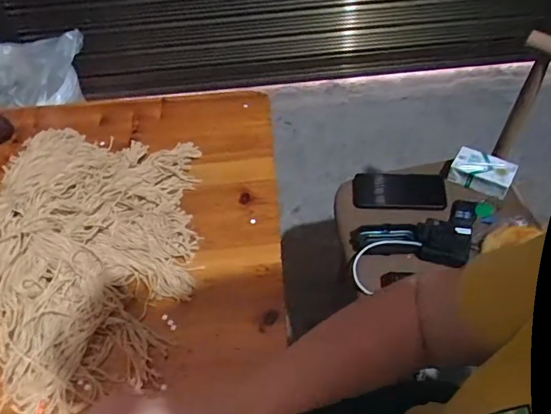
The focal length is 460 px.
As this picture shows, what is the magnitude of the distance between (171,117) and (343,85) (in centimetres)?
121.0

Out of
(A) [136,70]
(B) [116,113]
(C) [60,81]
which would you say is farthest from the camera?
(A) [136,70]

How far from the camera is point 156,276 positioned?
1.514 ft

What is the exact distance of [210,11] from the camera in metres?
1.54

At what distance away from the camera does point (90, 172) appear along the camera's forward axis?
52.7 cm

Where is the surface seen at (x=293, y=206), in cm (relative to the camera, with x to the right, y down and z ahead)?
(5.4, -0.1, 138.0)

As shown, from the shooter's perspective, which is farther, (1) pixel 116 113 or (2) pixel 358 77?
(2) pixel 358 77

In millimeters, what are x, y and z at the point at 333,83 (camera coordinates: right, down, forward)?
(213, -457, 1690)

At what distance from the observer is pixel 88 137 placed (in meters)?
0.60

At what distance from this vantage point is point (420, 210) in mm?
862

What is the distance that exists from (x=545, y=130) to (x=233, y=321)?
114.6 cm

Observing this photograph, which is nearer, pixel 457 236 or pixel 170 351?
pixel 170 351

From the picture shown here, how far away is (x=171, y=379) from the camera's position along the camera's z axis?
0.41 metres

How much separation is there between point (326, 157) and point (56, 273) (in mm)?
1222

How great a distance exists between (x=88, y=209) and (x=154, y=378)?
194 mm

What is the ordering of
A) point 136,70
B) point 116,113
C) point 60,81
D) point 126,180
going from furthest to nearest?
point 136,70 > point 60,81 > point 116,113 > point 126,180

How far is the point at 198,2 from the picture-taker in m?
1.50

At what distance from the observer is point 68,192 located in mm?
510

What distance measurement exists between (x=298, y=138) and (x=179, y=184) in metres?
1.07

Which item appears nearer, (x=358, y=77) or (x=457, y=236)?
(x=457, y=236)

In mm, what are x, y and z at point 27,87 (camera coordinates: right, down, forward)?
(-620, -298, 1145)

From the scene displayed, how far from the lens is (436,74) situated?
66.15 inches

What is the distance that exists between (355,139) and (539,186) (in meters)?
0.60
